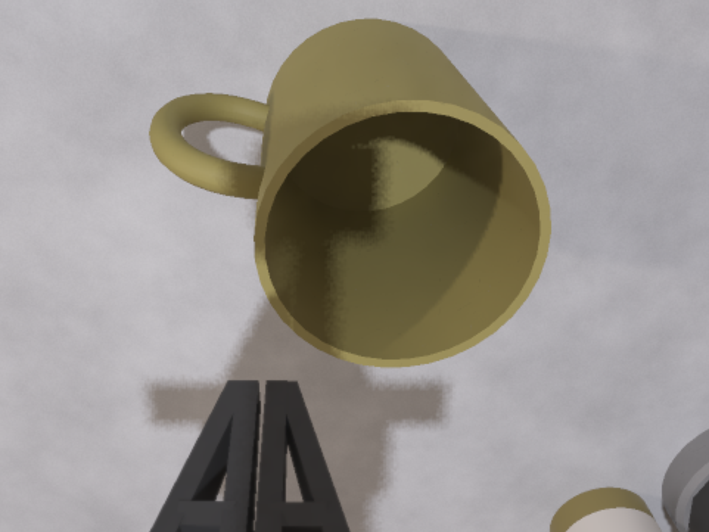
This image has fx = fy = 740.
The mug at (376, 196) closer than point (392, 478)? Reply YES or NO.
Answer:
YES.
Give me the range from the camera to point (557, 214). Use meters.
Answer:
~0.334 meters.
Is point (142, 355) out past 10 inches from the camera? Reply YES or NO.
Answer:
YES.
